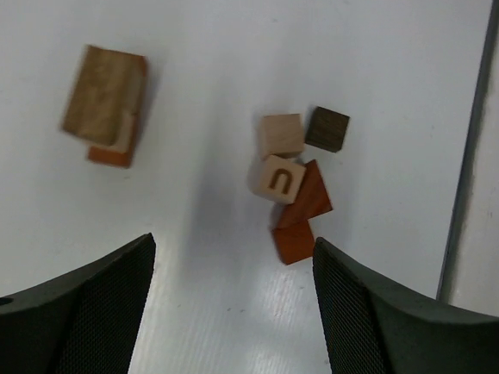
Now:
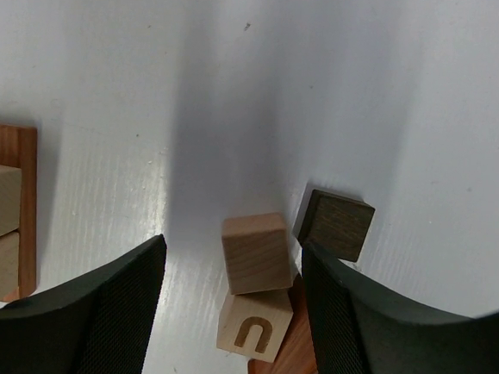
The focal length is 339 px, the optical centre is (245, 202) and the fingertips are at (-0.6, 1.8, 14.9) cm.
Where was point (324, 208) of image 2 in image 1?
[320, 113]
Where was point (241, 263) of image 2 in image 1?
[274, 133]
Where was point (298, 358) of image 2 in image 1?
[310, 198]
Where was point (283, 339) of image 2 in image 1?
[299, 186]
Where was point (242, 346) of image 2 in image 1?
[273, 189]
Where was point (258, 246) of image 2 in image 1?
[285, 122]
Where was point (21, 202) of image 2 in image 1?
[139, 95]
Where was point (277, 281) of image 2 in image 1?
[295, 145]
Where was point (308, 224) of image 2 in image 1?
[312, 125]
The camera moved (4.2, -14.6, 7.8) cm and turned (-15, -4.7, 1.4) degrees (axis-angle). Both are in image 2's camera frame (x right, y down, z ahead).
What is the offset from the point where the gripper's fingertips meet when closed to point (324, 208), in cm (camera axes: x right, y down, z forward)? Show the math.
In image 1: (320, 113)
Lens distortion: small
Without the rotation = (320, 113) rotated by (15, 4.7, -1.4) degrees = (357, 2)
Disparity in y = 2 - 208 = -206 px
Pixels from centre = 2 - 202 = -200 px
Depth = (focal length · move down - pixels from centre · move ahead) / disparity = (339 · (-14.6) - (-200) · 7.8) / (-206) = (-4949.4 - (-1560)) / (-206) = -3389.4 / (-206) = 16.5 cm
Right of the camera = (x - centre x) · depth / focal length = (324 - 245) · 16.5 / 339 = 3.8 cm
Down from the camera = (y - centre y) · depth / focal length = (208 - 202) · 16.5 / 339 = 0.3 cm
From the fingertips = (right, down, depth) - fingertips = (3.8, 0.3, 16.5) - (-0.6, 1.8, 14.9) = (4.4, -1.5, 1.6) cm
Is that point where the fingertips would close? no
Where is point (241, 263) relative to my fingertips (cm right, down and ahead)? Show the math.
In image 1: (274, 133)
Lens distortion: small
Without the rotation = (274, 133) rotated by (15, 4.7, -1.4) degrees = (304, 30)
Disparity in y = 30 - 263 = -233 px
Pixels from centre = 30 - 202 = -172 px
Depth = (focal length · move down - pixels from centre · move ahead) / disparity = (339 · (-14.6) - (-172) · 7.8) / (-233) = (-4949.4 - (-1341.6)) / (-233) = -3607.8 / (-233) = 15.5 cm
Right of the camera = (x - centre x) · depth / focal length = (241 - 245) · 15.5 / 339 = -0.2 cm
Down from the camera = (y - centre y) · depth / focal length = (263 - 202) · 15.5 / 339 = 2.8 cm
From the fingertips = (right, down, depth) - fingertips = (-0.2, 2.8, 15.5) - (-0.6, 1.8, 14.9) = (0.4, 1.0, 0.6) cm
Is that point where the fingertips would close? maybe
